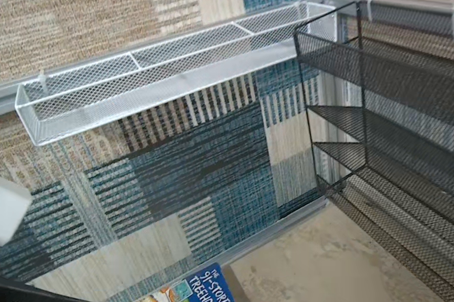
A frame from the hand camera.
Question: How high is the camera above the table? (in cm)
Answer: 51.1 centimetres

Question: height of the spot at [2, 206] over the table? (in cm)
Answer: 40.4 centimetres

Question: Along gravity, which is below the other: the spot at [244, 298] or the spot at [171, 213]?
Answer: the spot at [244, 298]

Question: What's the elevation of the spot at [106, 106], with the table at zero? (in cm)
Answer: 34.8 centimetres

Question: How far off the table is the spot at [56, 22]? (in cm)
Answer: 44.5 centimetres

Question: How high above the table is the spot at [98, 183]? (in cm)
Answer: 21.3 centimetres

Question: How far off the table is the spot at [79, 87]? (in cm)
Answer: 37.3 centimetres

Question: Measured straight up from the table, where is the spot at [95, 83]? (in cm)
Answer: 37.2 centimetres

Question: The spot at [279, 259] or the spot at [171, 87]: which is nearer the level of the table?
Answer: the spot at [279, 259]

